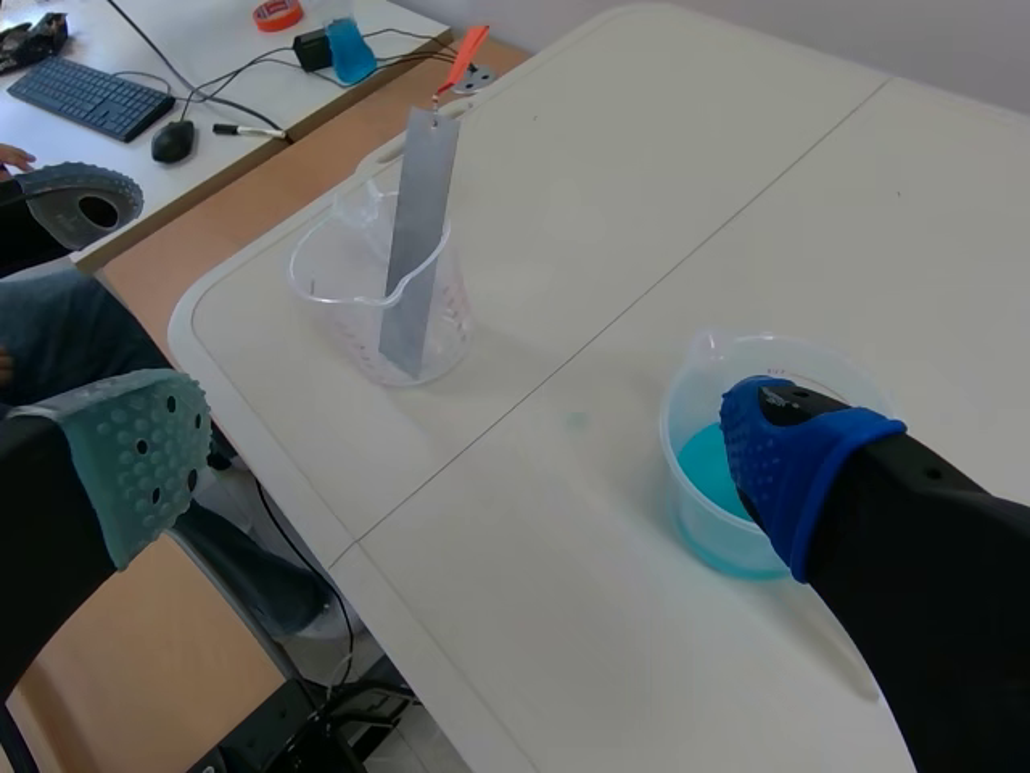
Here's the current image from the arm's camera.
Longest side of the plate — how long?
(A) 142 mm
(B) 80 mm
(A) 142 mm
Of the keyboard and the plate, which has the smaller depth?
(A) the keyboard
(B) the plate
(B) the plate
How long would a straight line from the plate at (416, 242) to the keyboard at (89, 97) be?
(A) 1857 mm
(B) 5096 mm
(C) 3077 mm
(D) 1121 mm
(D) 1121 mm
